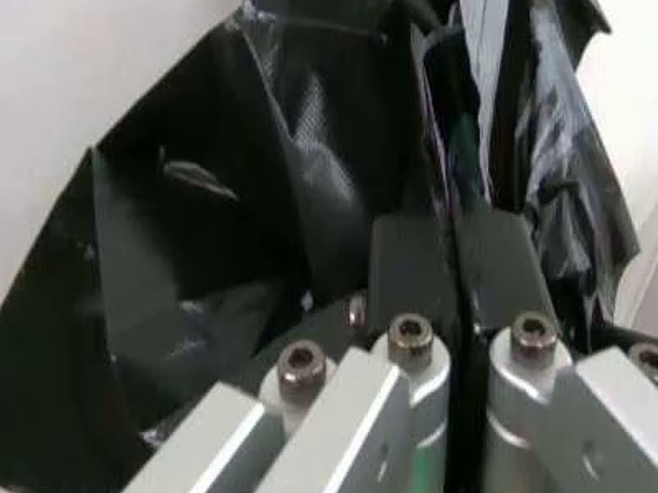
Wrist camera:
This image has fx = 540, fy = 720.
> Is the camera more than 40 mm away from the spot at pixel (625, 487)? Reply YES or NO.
YES.
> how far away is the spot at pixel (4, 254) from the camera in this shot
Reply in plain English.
About 332 mm.
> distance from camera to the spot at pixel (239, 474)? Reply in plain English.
Maybe 78 mm.
